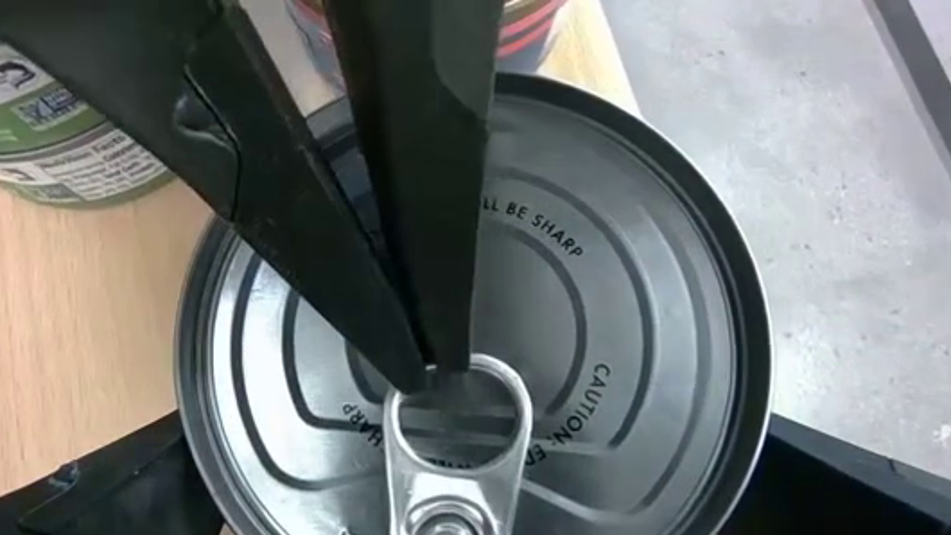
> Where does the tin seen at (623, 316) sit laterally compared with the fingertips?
Right: 0.8 in.
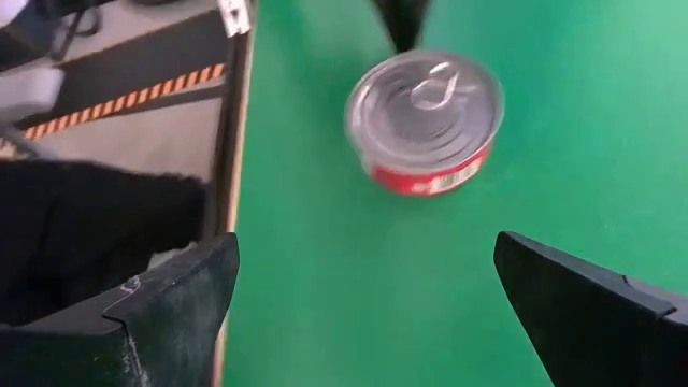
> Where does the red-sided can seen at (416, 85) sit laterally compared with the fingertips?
Right: 1.2 in.
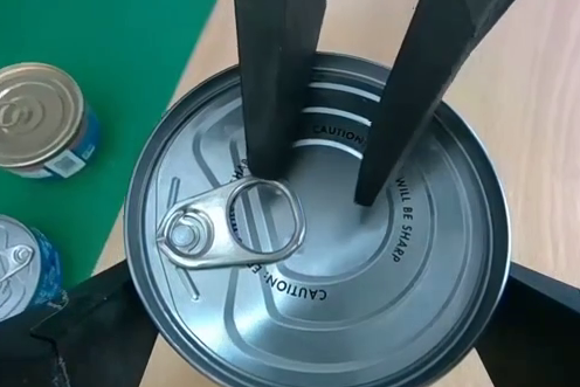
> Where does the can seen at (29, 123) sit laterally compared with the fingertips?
Left: 7.6 in.
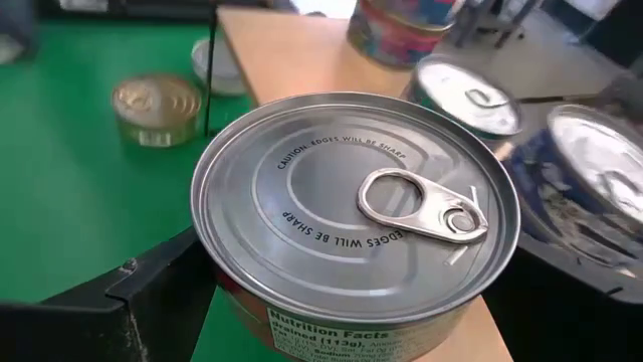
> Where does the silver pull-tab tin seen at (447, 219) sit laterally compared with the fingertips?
Right: 0.8 in.
